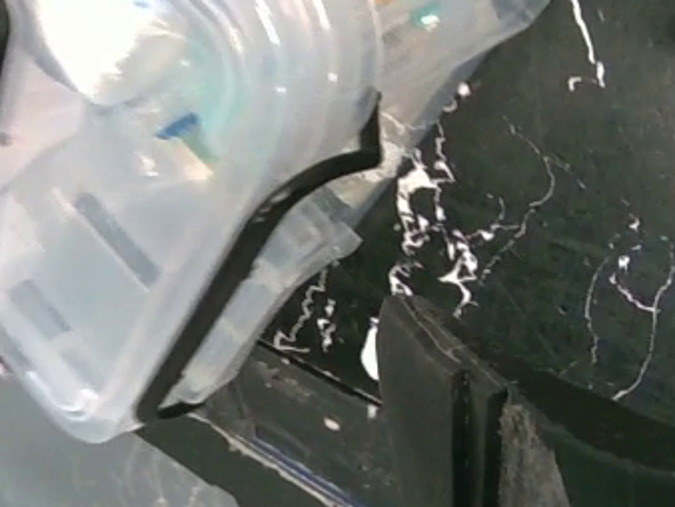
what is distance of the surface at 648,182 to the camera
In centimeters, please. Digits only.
24.2
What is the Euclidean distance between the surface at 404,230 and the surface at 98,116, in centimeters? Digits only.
15.2
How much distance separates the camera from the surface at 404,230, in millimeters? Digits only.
299
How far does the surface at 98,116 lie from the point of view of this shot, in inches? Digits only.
6.7
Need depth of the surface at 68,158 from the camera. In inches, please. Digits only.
7.2
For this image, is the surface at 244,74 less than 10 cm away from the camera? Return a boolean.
False
